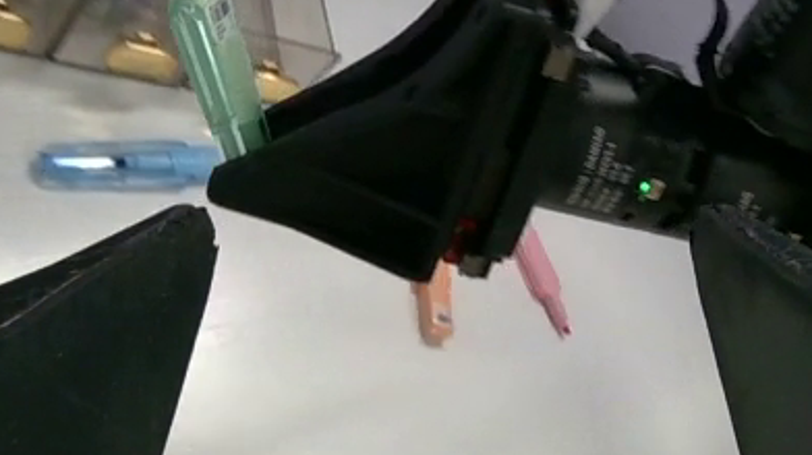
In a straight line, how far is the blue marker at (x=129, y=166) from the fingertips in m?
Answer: 0.349 metres
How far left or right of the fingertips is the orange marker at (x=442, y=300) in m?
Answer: 0.020 metres to the left
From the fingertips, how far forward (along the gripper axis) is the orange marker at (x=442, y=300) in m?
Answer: 0.172 metres
